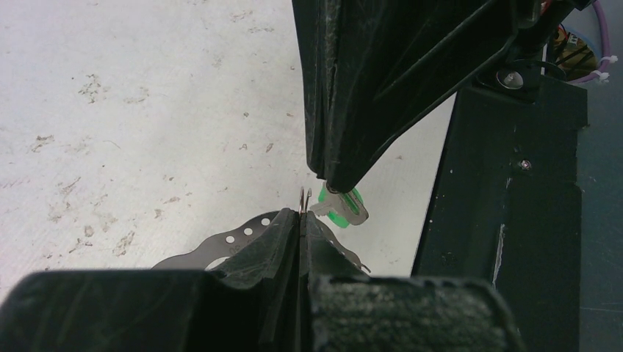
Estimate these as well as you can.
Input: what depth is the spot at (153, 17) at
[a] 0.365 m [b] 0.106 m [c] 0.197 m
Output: a
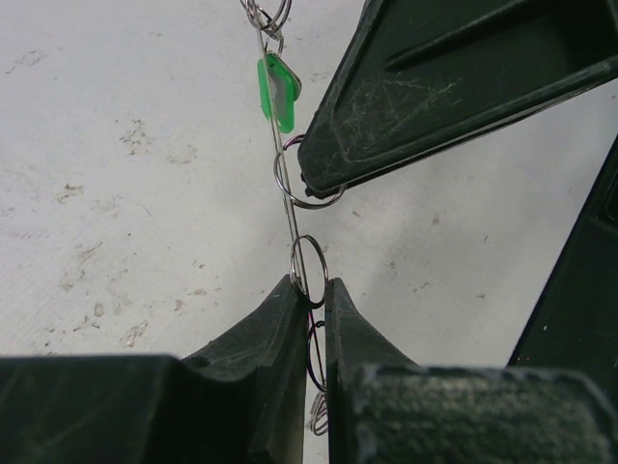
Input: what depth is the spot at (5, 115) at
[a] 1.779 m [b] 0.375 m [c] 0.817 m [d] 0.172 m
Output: b
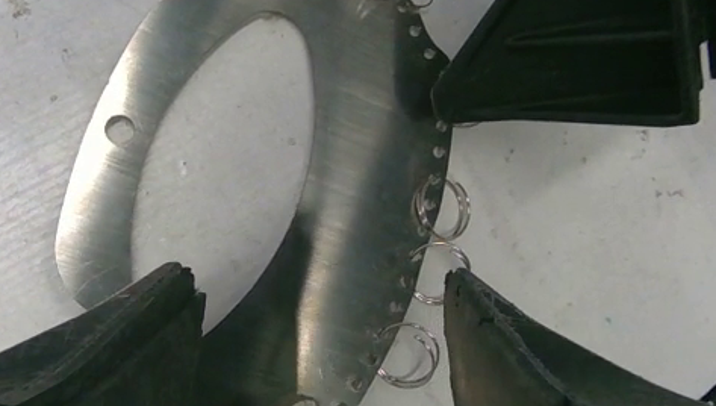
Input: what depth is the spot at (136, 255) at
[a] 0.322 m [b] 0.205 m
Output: b
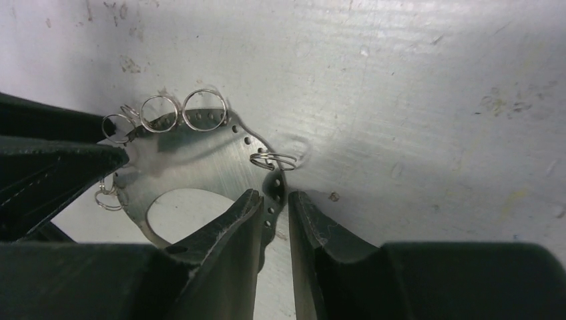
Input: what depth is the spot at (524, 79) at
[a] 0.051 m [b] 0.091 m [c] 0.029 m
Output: b
